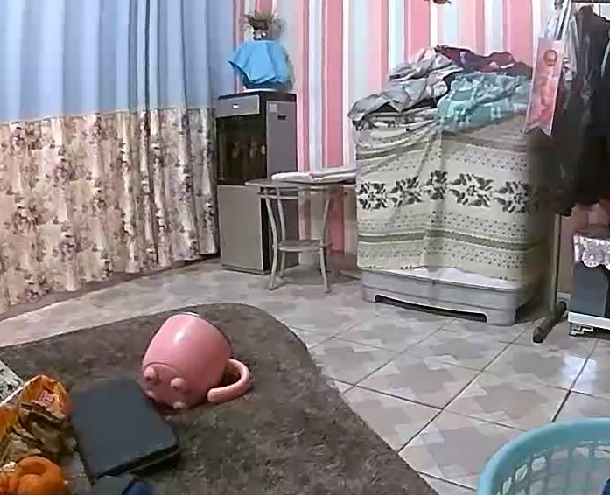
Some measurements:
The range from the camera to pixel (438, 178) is 2.11 metres.
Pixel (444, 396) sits 1.51 metres from the camera.
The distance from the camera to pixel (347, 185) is 2.69 metres.
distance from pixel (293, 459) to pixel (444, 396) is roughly 1.23 metres
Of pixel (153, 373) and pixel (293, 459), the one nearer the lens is pixel (293, 459).
